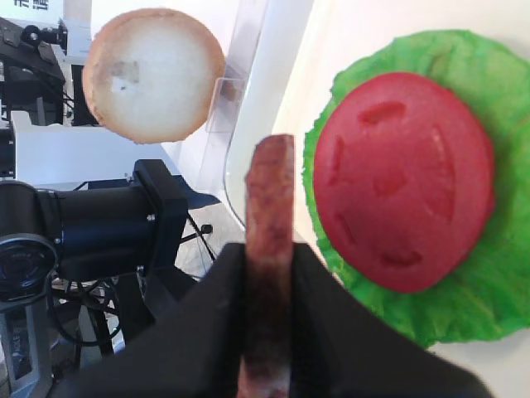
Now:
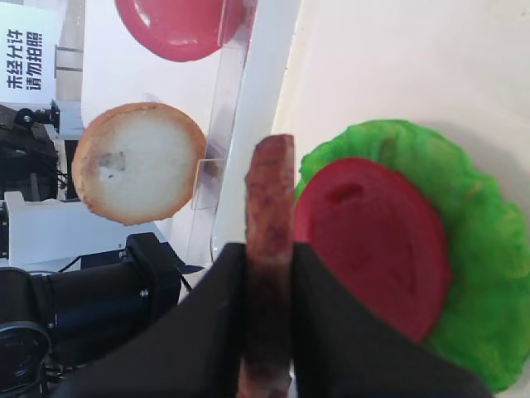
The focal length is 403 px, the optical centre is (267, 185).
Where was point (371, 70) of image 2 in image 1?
out of view
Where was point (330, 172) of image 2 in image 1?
[367, 90]
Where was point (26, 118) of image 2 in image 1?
[33, 35]
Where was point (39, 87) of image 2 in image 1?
[46, 7]
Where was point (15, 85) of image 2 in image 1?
[21, 4]
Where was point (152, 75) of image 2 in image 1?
out of view
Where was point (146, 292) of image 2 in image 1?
[153, 217]
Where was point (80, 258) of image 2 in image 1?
[87, 183]
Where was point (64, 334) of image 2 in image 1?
[70, 250]
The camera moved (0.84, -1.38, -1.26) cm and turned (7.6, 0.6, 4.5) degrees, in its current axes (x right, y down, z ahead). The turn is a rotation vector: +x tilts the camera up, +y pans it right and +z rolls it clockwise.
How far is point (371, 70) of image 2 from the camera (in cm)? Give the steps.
In image 1: out of view, so can't triangulate
Estimated depth ≈ 19.6 cm
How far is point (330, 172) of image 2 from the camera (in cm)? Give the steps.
In image 1: (367, 90)
Lens distortion: small
With the camera's turn undone = (367, 90) rotated by (-7.6, -0.6, -4.5) degrees = (355, 138)
Shift in y = 138 − 172 = -34 px
Pixels from centre = 138 − 185 = -47 px
Depth = (focal length × move down − pixels from centre × move ahead) ÷ shift = (403 × (-1.38) − (-47) × (-1.26)) ÷ (-34) = (-556.14 − 59.22) ÷ (-34) = -615.36 ÷ (-34) = 18.1 cm
